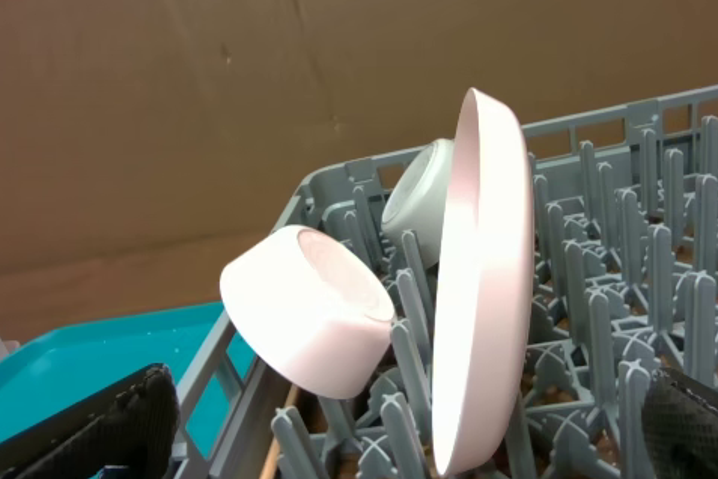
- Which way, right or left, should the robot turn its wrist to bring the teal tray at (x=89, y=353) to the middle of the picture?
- left
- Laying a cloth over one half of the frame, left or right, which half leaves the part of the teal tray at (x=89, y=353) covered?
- left
